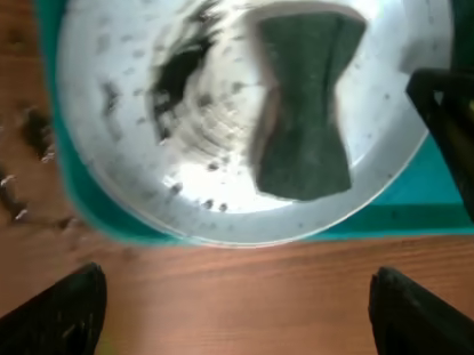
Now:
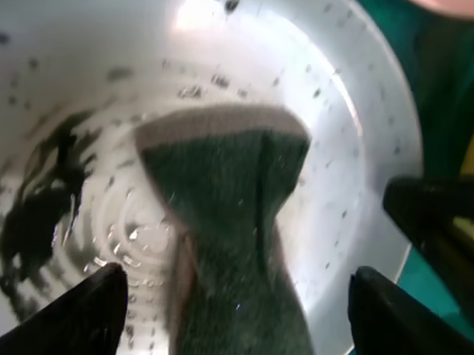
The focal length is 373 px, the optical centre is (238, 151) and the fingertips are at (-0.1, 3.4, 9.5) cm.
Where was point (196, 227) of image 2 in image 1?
[285, 80]
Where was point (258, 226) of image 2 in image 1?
[325, 82]
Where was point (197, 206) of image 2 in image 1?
[288, 62]
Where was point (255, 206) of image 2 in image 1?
[325, 67]
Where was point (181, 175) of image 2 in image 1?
[282, 38]
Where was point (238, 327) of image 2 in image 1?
[305, 147]
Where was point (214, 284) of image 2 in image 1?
[292, 118]
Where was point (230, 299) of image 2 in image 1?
[302, 126]
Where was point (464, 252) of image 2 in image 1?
[465, 129]
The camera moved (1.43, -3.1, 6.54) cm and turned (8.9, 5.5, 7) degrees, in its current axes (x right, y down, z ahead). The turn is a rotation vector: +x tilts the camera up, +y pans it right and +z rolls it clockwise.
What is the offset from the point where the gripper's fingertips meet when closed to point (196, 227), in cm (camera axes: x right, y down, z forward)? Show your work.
Match in image 1: (285, 80)
Lens distortion: small
Corrected for the turn = (285, 80) rotated by (-8.9, -5.5, -7) degrees = (243, 136)
Shift in y = 136 − 227 = -91 px
Pixels from centre = 136 − 151 = -15 px
Depth = (focal length × move down − pixels from centre × move ahead) ÷ shift = (373 × (-3.1) − (-15) × 6.54) ÷ (-91) = (-1156.3 − (-98.1)) ÷ (-91) = -1058.2 ÷ (-91) = 11.6 cm
Right of the camera = (x − centre x) × depth ÷ focal length = (196 − 238) × 11.6 ÷ 373 = -1.3 cm
Down from the camera = (y − centre y) × depth ÷ focal length = (227 − 151) × 11.6 ÷ 373 = 2.4 cm
Offset = (right, down, depth) − fingertips = (-1.3, 2.4, 11.6) − (-0.1, 3.4, 9.5) = (-1.2, -1.0, 2.1) cm
Is that point where the fingertips would close? no
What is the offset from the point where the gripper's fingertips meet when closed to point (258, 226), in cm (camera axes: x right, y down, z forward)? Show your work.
Match in image 1: (325, 82)
Lens distortion: small
Corrected for the turn = (325, 82) rotated by (-8.9, -5.5, -7) degrees = (282, 134)
Shift in y = 134 − 226 = -92 px
Pixels from centre = 134 − 151 = -17 px
Depth = (focal length × move down − pixels from centre × move ahead) ÷ shift = (373 × (-3.1) − (-17) × 6.54) ÷ (-92) = (-1156.3 − (-111.18)) ÷ (-92) = -1045.12 ÷ (-92) = 11.4 cm
Right of the camera = (x − centre x) × depth ÷ focal length = (258 − 238) × 11.4 ÷ 373 = 0.6 cm
Down from the camera = (y − centre y) × depth ÷ focal length = (226 − 151) × 11.4 ÷ 373 = 2.3 cm
Offset = (right, down, depth) − fingertips = (0.6, 2.3, 11.4) − (-0.1, 3.4, 9.5) = (0.7, -1.1, 1.9) cm
Is that point where the fingertips would close? no
